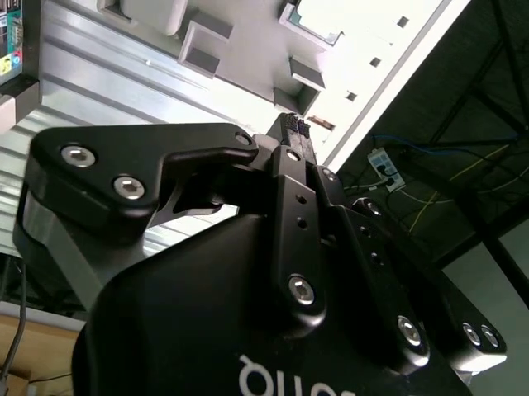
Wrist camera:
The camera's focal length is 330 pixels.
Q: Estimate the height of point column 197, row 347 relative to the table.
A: About 12.0 inches.
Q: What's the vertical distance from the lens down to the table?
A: About 13.1 inches.
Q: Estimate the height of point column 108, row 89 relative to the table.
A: About 0.0 inches.
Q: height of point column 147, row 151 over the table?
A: About 10.1 inches.
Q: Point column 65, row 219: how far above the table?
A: About 11.0 inches.
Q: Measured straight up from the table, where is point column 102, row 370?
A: About 12.2 inches.
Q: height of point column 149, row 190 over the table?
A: About 10.7 inches.
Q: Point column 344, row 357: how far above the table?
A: About 11.8 inches.
